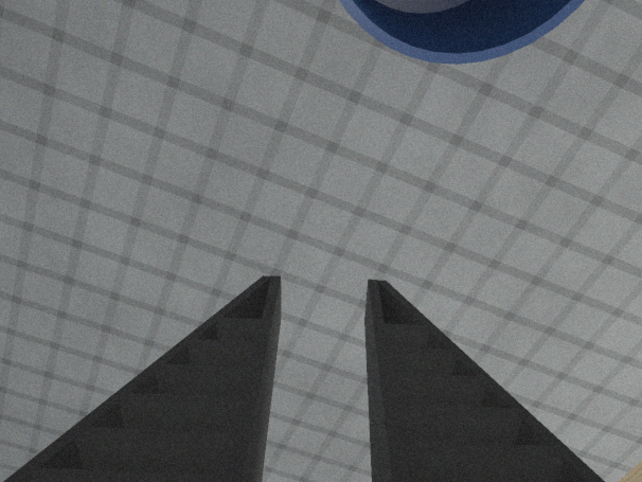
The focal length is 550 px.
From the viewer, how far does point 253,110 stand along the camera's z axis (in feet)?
0.838

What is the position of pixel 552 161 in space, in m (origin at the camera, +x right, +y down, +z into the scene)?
(0.111, -0.038, 0.263)

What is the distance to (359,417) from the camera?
0.355 m

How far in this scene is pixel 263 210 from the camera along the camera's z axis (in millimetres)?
281

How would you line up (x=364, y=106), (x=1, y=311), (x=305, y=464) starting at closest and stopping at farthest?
(x=364, y=106), (x=1, y=311), (x=305, y=464)

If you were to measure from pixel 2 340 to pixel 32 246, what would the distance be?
3.03 inches

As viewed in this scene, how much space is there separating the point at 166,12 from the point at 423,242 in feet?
0.538

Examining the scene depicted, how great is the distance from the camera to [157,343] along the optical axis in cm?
33.0

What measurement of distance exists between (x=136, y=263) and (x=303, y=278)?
0.092m

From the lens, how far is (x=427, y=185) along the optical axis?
10.68 inches

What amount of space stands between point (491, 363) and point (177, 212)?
0.202 metres

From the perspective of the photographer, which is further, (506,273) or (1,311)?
(1,311)

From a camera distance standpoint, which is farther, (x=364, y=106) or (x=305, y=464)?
(x=305, y=464)

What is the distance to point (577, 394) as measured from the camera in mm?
338

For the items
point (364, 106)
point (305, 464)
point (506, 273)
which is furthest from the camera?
point (305, 464)

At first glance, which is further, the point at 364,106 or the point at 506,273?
the point at 506,273

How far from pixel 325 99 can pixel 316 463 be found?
25.4 cm

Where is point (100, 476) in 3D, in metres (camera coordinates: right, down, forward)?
(-0.025, 0.027, 0.063)

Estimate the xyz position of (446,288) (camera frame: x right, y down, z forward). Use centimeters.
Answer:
(6.9, 2.6, 30.2)

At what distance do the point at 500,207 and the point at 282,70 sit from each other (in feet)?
0.415

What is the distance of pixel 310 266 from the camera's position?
0.298 metres

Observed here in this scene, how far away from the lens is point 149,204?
28.2 centimetres

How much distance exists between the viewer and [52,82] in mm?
252
